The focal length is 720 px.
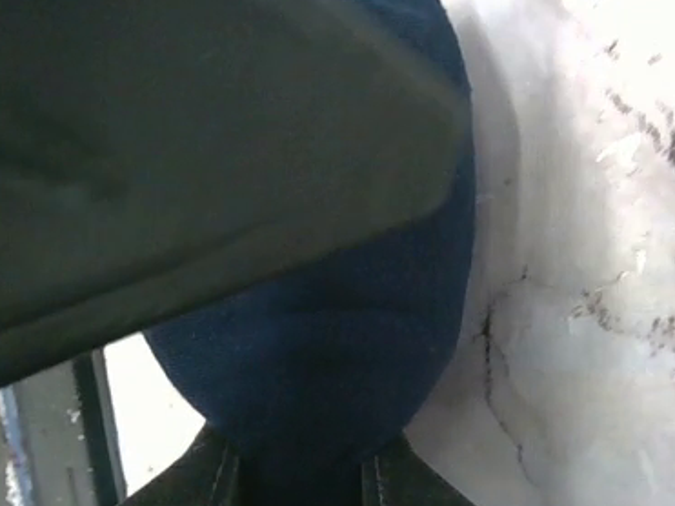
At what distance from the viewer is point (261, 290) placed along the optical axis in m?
0.102

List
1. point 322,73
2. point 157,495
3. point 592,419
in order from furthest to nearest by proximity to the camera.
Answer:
point 592,419, point 157,495, point 322,73

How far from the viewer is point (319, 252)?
6.5cm

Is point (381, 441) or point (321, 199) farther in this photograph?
point (381, 441)

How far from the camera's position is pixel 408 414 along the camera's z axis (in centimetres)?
11.1

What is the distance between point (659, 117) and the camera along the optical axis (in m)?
0.104

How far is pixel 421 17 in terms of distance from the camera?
0.328ft

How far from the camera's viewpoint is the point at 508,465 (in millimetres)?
129

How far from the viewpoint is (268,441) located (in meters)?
0.105

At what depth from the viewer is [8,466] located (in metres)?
0.300

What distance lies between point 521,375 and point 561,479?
1.9 cm

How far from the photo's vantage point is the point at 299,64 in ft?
0.204

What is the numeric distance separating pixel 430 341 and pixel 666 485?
0.044 metres

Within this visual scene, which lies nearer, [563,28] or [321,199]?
[321,199]

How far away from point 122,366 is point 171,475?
0.130 meters

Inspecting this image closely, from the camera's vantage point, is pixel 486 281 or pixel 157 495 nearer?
pixel 157 495

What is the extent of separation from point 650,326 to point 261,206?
73 mm

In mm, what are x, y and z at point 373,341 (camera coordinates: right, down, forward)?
(5, 13, 105)

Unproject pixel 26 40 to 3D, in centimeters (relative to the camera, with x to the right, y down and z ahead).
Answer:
(-2.2, -1.5, 5.1)

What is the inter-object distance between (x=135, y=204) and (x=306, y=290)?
47 millimetres

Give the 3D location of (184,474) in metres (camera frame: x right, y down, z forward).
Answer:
(-0.022, 0.032, 0.102)

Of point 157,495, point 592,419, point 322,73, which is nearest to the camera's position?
point 322,73

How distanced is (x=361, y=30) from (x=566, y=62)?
59mm
